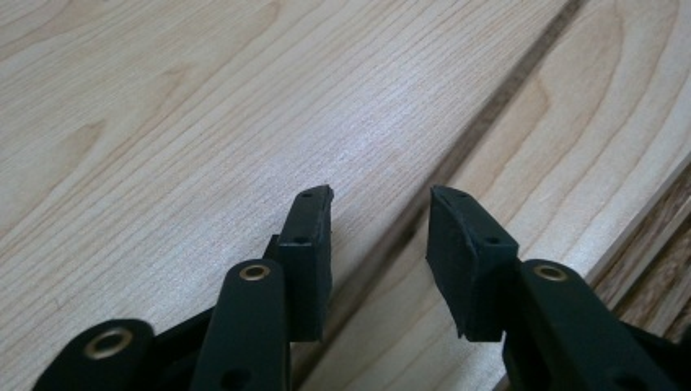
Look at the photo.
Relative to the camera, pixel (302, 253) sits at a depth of 7.2 cm.
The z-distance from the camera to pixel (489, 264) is 7.0 cm.
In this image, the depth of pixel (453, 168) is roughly 12.0 cm.
